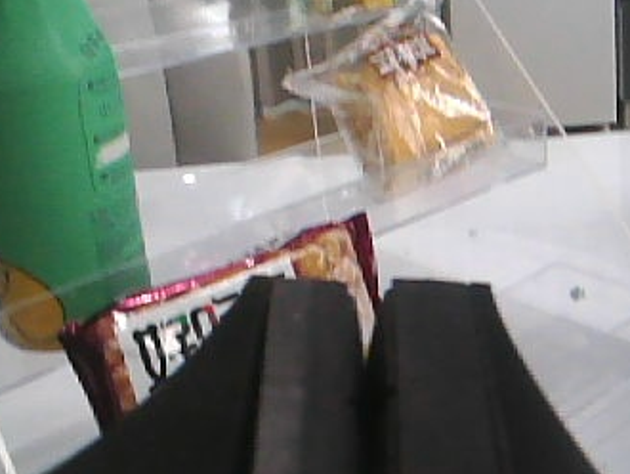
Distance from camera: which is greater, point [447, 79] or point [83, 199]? Point [447, 79].
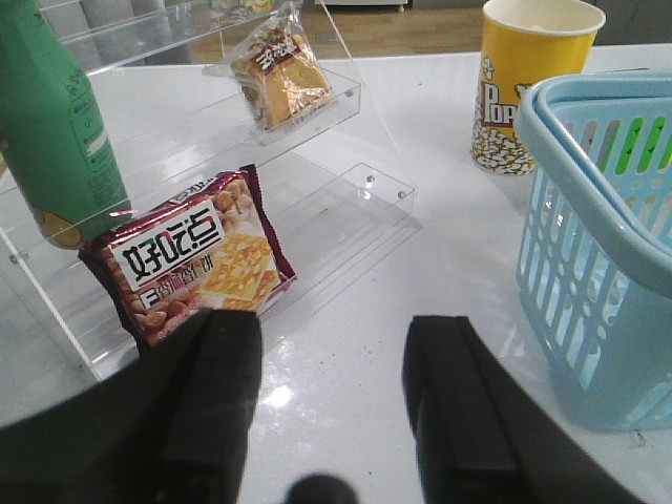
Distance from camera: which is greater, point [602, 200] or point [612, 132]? Point [612, 132].
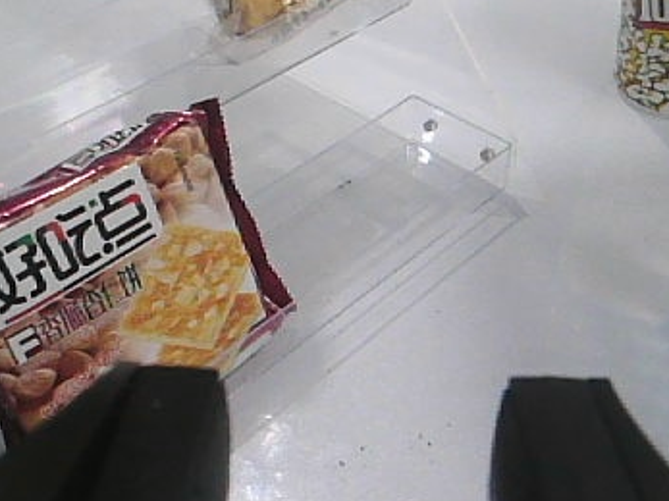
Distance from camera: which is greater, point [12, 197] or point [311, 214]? Point [311, 214].
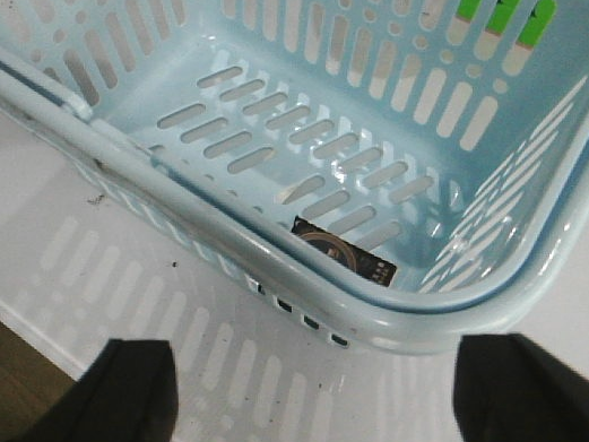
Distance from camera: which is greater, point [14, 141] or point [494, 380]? Point [14, 141].
